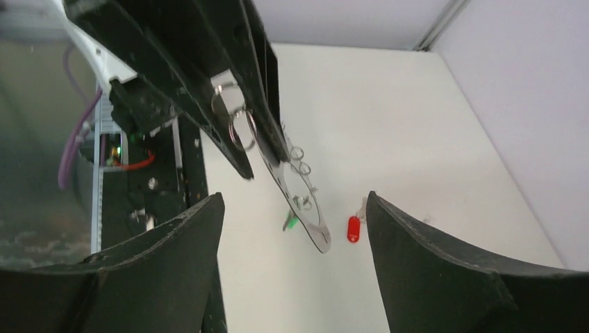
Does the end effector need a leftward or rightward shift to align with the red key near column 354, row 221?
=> right
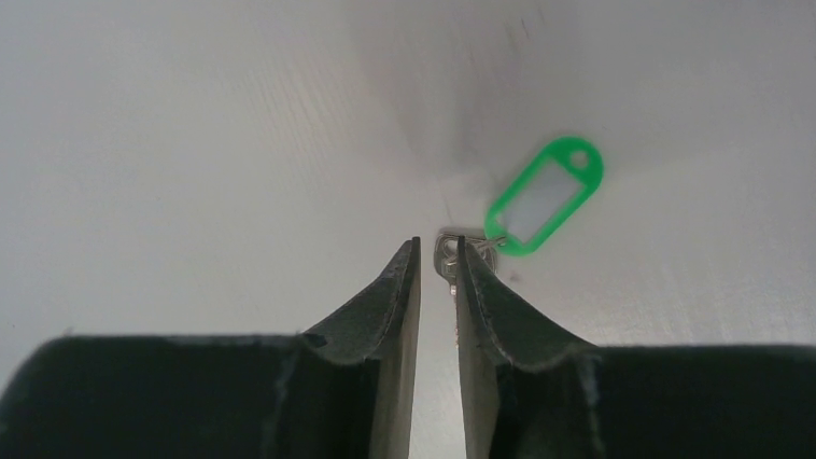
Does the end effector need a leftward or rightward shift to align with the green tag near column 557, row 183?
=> right
